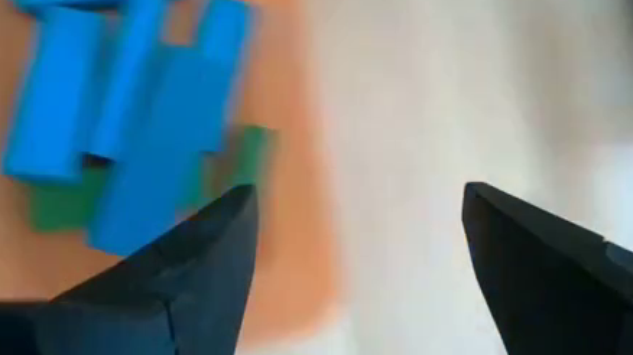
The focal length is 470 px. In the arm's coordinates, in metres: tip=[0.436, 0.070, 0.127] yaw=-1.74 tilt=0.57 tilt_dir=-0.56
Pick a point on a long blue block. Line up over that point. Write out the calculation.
Long blue block: pixel (51, 121)
Where the gripper would land: (269, 208)
Error right in the picture ≈ -0.095 m
Error up in the picture ≈ 0.034 m
Picture right, in the arm's axes = (cos(yaw), sin(yaw)) = (cos(-1.74), sin(-1.74)) = (-0.168, -0.986)
Picture up, in the arm's axes = (-sin(yaw), cos(yaw)) = (0.986, -0.168)
Move = error right * picture right + error up * picture up = -0.095 * (-0.168, -0.986) + 0.034 * (0.986, -0.168) = (0.049, 0.088) m
New position = tip + move = (0.436, 0.070) + (0.049, 0.088) = (0.485, 0.158) m
Length of the move = sqrt(0.049^2 + 0.088^2) = 0.101 m
Lined up already (within 0.02 m)? 0.101 >= 0.02, so no
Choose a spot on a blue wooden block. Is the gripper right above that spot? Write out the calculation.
Blue wooden block: pixel (145, 10)
Where the gripper would land: (269, 208)
Error right in the picture ≈ -0.062 m
Error up in the picture ≈ 0.086 m
Picture right, in the arm's axes = (cos(yaw), sin(yaw)) = (cos(-1.74), sin(-1.74)) = (-0.168, -0.986)
Picture up, in the arm's axes = (-sin(yaw), cos(yaw)) = (0.986, -0.168)
Move = error right * picture right + error up * picture up = -0.062 * (-0.168, -0.986) + 0.086 * (0.986, -0.168) = (0.095, 0.047) m
New position = tip + move = (0.436, 0.070) + (0.095, 0.047) = (0.531, 0.117) m
Length of the move = sqrt(0.095^2 + 0.047^2) = 0.106 m
Lined up (within 0.02 m)? 0.106 >= 0.02, so no
